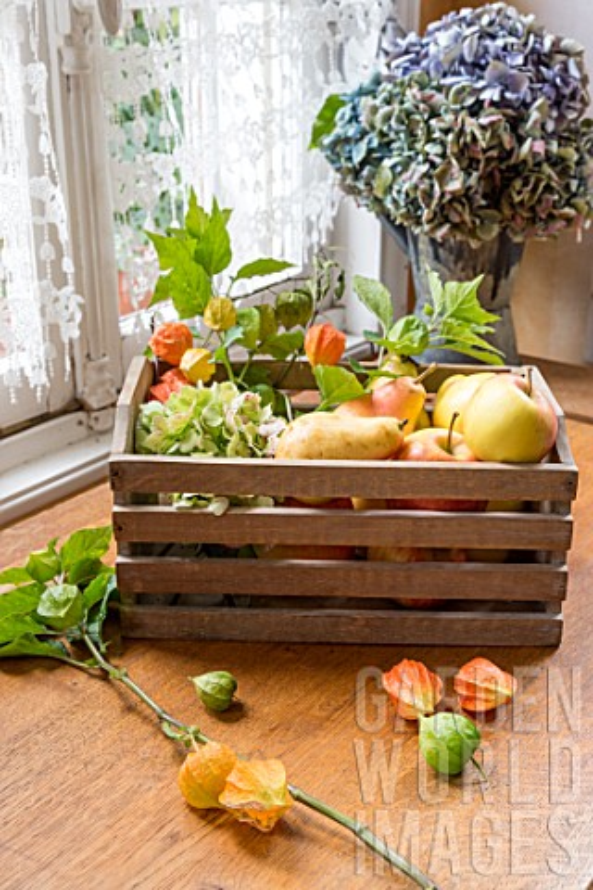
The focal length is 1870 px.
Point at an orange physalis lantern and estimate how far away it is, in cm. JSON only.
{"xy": [256, 792], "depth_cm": 128.7}
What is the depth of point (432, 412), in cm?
158.5
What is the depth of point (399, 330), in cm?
153.7
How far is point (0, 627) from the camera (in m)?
1.45
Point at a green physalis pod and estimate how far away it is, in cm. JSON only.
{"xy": [449, 742], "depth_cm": 133.9}
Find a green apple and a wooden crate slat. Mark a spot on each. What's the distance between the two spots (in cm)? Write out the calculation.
Green apple: pixel (510, 421), depth ≈ 143.0 cm
Wooden crate slat: pixel (343, 477), depth ≈ 142.8 cm
Difference across the image ≈ 13.5 cm
Depth difference = 143.0 − 142.8 = 0.2 cm
Total distance = √(difference across the image² + depth difference²) = √(13.5² + 0.2²) = 13.5 cm
